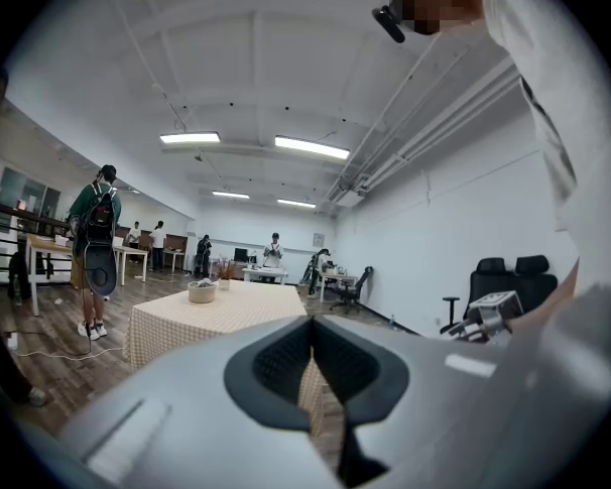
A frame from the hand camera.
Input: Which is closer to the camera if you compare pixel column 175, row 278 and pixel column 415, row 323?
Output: It looks like pixel column 415, row 323 is nearer.
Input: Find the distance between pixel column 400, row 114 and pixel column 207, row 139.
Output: Looks like 3.28 metres.
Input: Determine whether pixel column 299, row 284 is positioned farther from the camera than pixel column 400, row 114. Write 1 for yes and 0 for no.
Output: 1
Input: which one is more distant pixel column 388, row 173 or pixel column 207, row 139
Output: That's pixel column 388, row 173.
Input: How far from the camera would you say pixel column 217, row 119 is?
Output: Close to 2.30 metres.
